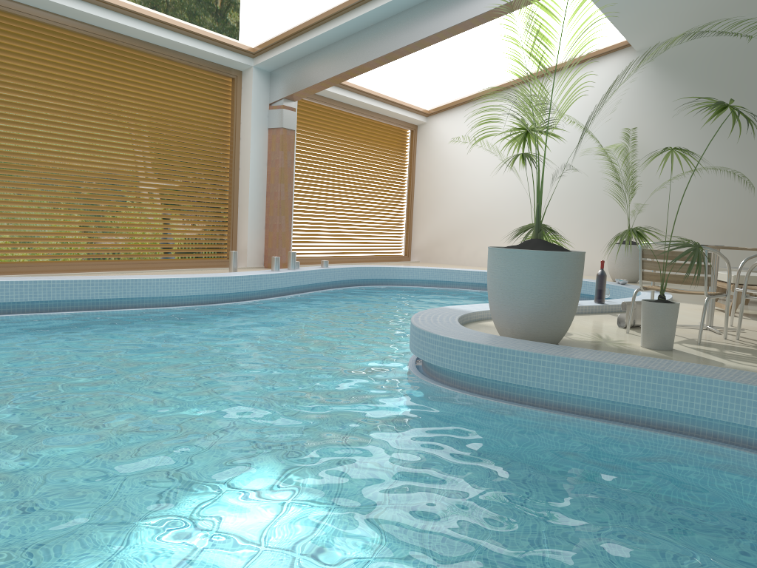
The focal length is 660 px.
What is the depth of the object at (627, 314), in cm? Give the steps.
Edge pixels: (625, 301), (625, 328)
True size ≈ 23.0 cm
Size in pixels = 328 - 301 = 27 px
Depth = focal length × true size / size in pixels = 660 × 23.0 / 27 = 562.2 cm
